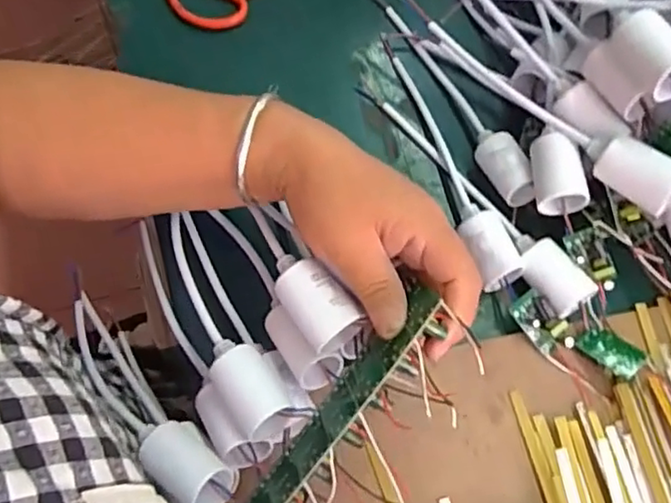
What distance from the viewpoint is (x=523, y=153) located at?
409 mm

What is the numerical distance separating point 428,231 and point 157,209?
164 mm

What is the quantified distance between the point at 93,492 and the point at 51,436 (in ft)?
0.09

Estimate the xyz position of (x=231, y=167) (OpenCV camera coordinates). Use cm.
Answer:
(-5.5, -4.5, 33.6)

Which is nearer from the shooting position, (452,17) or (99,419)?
(99,419)

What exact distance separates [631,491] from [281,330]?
8.32 inches

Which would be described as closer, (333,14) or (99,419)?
(99,419)

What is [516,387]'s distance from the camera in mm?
376

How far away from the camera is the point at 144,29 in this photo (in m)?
0.47

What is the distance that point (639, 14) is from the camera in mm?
339

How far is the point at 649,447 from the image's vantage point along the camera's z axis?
1.152 feet

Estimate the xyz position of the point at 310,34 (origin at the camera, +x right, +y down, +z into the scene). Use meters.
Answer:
(-0.020, -0.168, 0.490)

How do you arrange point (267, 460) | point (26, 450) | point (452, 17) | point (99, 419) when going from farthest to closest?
point (452, 17)
point (267, 460)
point (99, 419)
point (26, 450)

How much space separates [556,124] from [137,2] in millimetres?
318

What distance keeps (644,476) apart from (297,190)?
246mm

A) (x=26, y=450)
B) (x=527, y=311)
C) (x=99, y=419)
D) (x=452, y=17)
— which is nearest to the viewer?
(x=26, y=450)

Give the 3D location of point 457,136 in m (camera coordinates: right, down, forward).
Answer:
(0.085, -0.080, 0.439)

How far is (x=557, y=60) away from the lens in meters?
0.41

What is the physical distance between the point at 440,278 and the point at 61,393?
0.546 feet

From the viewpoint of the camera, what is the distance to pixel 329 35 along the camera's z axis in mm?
487

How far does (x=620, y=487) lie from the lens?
35.0 cm

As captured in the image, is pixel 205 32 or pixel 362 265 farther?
pixel 205 32

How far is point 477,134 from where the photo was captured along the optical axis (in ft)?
1.41
